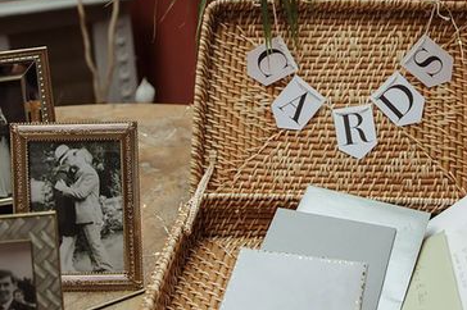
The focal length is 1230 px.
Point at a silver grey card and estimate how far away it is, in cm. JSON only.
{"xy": [338, 249], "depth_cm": 131.7}
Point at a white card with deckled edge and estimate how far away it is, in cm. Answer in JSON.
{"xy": [290, 301], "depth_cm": 122.4}
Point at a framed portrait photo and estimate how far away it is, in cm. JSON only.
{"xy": [85, 197], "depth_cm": 129.7}
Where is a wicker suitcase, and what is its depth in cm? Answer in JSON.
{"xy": [281, 179], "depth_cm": 142.9}
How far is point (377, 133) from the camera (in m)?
1.442
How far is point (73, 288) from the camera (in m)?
1.304
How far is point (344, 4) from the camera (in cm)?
146.8
